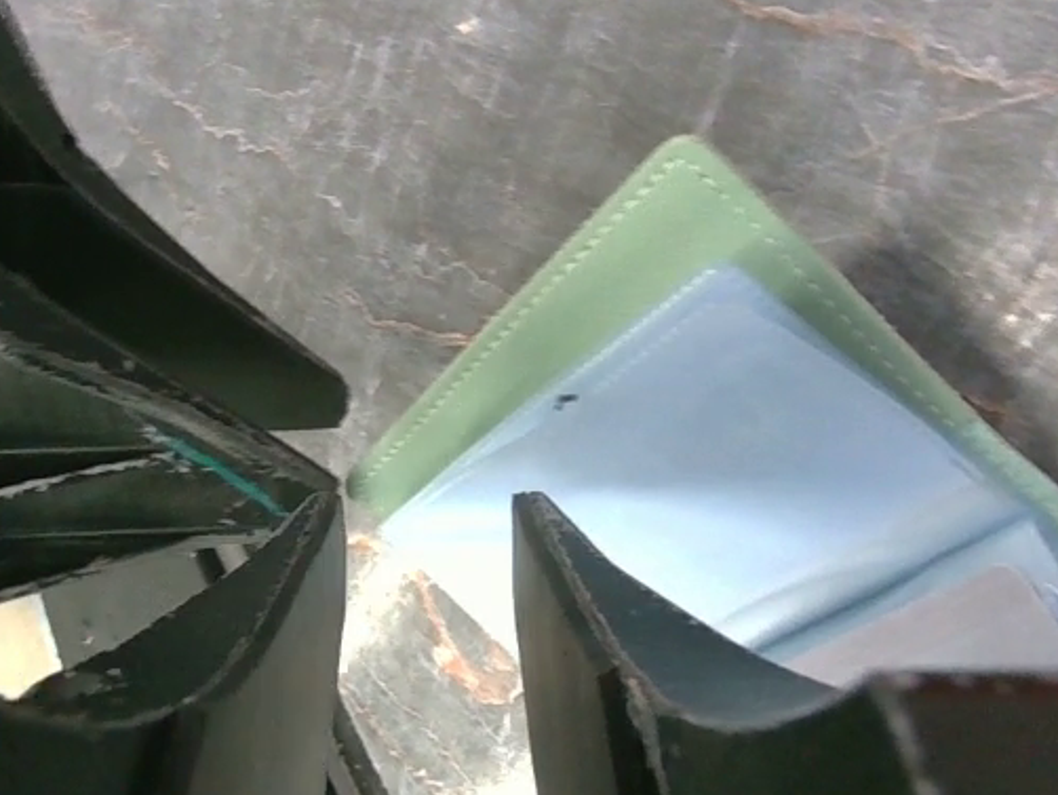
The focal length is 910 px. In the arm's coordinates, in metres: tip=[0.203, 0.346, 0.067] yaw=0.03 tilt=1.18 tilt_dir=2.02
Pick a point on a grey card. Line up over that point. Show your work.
Grey card: at (964, 625)
Going straight down, the gripper lands at: (632, 512)
Offset right in the picture: about 0.063 m
Offset up in the picture: about -0.019 m
Picture right, in the arm's axes = (cos(yaw), sin(yaw)) = (cos(0.03), sin(0.03)) = (1.000, 0.030)
Picture up, in the arm's axes = (-sin(yaw), cos(yaw)) = (-0.030, 1.000)
Move = offset right * picture right + offset up * picture up = 0.063 * (1.000, 0.030) + (-0.019) * (-0.030, 1.000) = (0.064, -0.017) m
Goal = tip + move = (0.203, 0.346) + (0.064, -0.017) = (0.267, 0.329) m
Distance to move = sqrt(0.064^2 + (-0.017)^2) = 0.066 m
Lined up to begin with (within 0.02 m)? 0.066 >= 0.02, so no
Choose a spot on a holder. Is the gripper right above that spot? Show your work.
Holder: at (428, 530)
Going straight down, the gripper lands at: (632, 512)
Offset right in the picture: about -0.019 m
Offset up in the picture: about -0.003 m
Picture right, in the arm's axes = (cos(yaw), sin(yaw)) = (cos(0.03), sin(0.03)) = (1.000, 0.030)
Picture up, in the arm's axes = (-sin(yaw), cos(yaw)) = (-0.030, 1.000)
Move = offset right * picture right + offset up * picture up = -0.019 * (1.000, 0.030) + (-0.003) * (-0.030, 1.000) = (-0.019, -0.004) m
Goal = tip + move = (0.203, 0.346) + (-0.019, -0.004) = (0.184, 0.342) m
Distance to move = sqrt((-0.019)^2 + (-0.004)^2) = 0.019 m
Lined up (within 0.02 m)? 0.019 < 0.02, so yes
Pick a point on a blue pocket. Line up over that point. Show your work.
Blue pocket: at (728, 435)
Going straight down, the gripper lands at: (632, 512)
Offset right in the picture: about 0.037 m
Offset up in the picture: about 0.012 m
Picture right, in the arm's axes = (cos(yaw), sin(yaw)) = (cos(0.03), sin(0.03)) = (1.000, 0.030)
Picture up, in the arm's axes = (-sin(yaw), cos(yaw)) = (-0.030, 1.000)
Move = offset right * picture right + offset up * picture up = 0.037 * (1.000, 0.030) + 0.012 * (-0.030, 1.000) = (0.037, 0.013) m
Goal = tip + move = (0.203, 0.346) + (0.037, 0.013) = (0.240, 0.359) m
Distance to move = sqrt(0.037^2 + 0.013^2) = 0.039 m
Lined up to begin with (within 0.02 m)? 0.039 >= 0.02, so no
